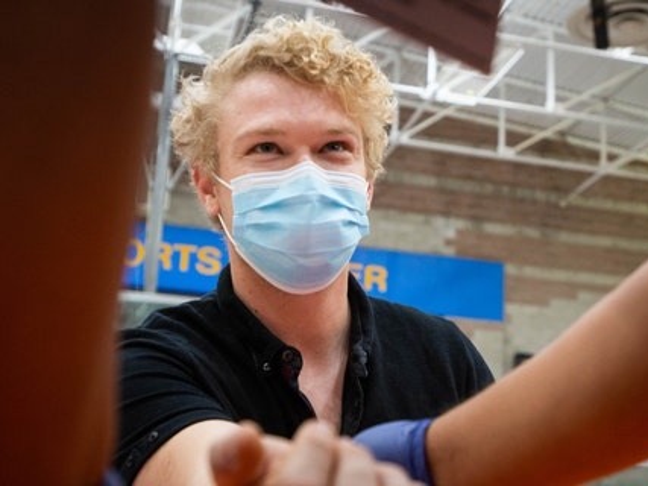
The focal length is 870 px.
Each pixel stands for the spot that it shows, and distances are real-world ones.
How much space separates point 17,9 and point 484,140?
29.4 ft

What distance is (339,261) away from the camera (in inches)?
59.5

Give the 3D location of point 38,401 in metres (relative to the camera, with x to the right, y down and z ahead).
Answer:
(-0.13, 0.07, 0.39)

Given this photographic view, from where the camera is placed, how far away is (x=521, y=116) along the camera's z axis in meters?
8.84

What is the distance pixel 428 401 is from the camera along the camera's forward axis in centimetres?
139

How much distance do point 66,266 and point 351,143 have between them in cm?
117

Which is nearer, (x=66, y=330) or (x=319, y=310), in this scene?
(x=66, y=330)

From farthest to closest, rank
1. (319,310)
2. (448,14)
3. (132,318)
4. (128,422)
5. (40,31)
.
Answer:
1. (132,318)
2. (319,310)
3. (128,422)
4. (448,14)
5. (40,31)

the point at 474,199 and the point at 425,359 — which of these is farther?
the point at 474,199

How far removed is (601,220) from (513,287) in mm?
1303

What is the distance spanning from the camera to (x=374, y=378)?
137 centimetres

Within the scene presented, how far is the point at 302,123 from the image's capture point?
4.75 feet

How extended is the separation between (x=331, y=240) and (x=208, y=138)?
31 centimetres

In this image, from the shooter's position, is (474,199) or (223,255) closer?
(223,255)

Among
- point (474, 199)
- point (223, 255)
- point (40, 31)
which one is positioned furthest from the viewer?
point (474, 199)

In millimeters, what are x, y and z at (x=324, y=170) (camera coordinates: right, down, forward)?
(0, -123, 1491)

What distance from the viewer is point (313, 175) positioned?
1477 millimetres

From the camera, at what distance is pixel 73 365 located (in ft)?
1.30

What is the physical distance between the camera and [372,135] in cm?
160

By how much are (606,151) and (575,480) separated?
8.40m

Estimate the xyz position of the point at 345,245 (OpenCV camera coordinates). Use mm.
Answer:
(37, 4, 1517)

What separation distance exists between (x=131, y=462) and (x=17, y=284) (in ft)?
2.27

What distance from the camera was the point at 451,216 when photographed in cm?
863
